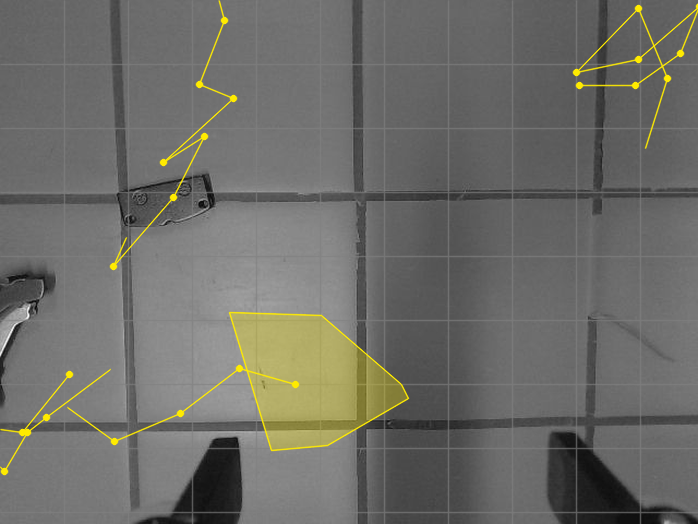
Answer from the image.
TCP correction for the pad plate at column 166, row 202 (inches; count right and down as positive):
-7.9, -3.1
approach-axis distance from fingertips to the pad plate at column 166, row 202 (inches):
13.9
